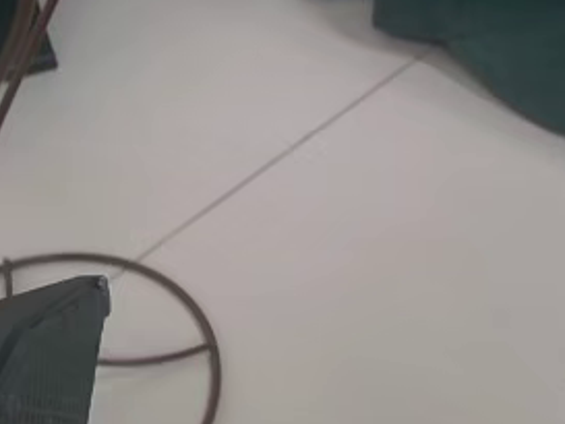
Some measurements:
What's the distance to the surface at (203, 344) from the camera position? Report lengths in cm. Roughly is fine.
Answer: 32 cm
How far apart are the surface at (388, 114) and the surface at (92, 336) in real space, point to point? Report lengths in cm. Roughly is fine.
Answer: 35 cm
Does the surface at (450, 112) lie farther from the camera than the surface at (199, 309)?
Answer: yes
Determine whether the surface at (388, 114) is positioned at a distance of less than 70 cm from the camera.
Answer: yes
